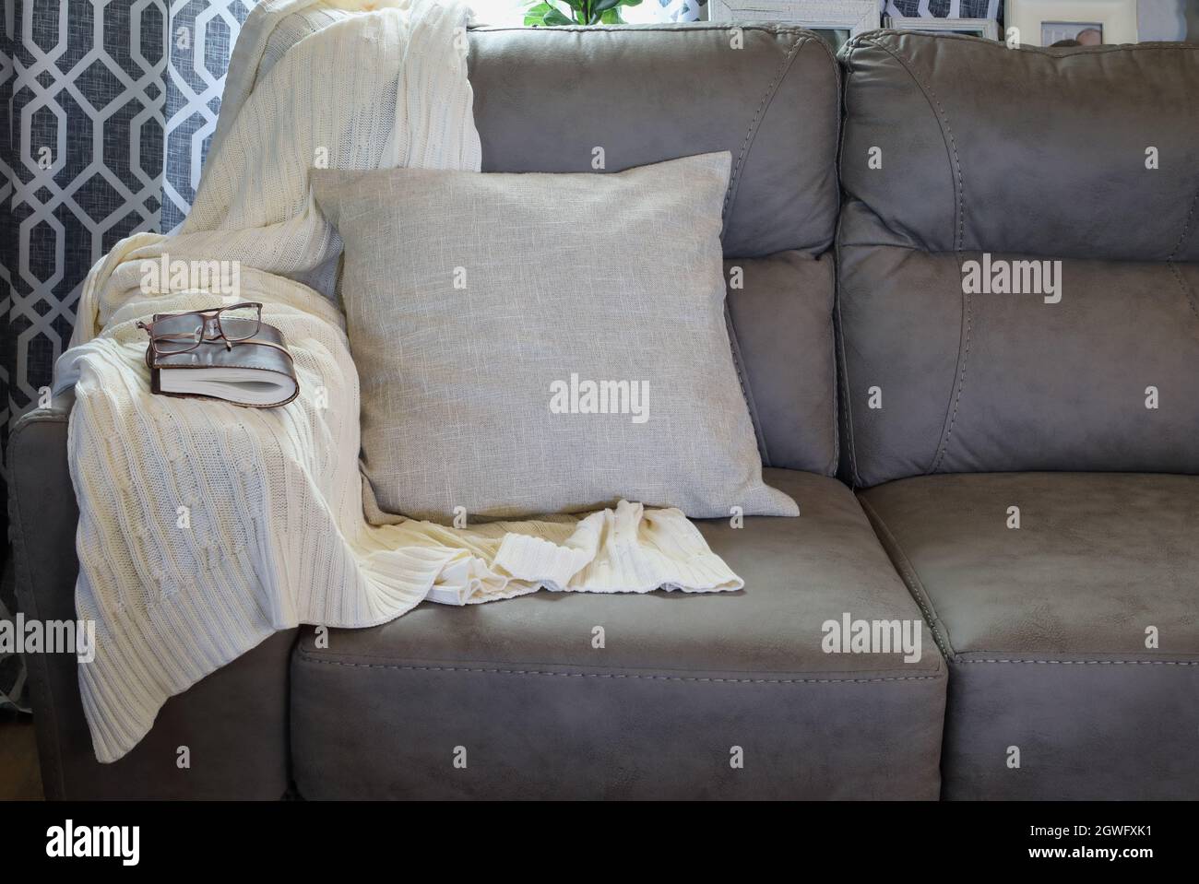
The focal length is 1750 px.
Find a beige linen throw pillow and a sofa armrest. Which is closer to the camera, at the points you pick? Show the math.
Beige linen throw pillow: pixel (543, 339), depth ≈ 200.5 cm
Sofa armrest: pixel (188, 719), depth ≈ 176.2 cm
Compare the depths: 176.2 < 200.5
Answer: sofa armrest
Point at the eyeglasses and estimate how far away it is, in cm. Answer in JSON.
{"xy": [204, 328], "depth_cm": 179.2}
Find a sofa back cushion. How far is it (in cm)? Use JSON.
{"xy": [692, 117], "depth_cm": 222.9}
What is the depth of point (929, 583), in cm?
190.4
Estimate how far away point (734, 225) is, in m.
2.28
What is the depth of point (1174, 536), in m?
1.98
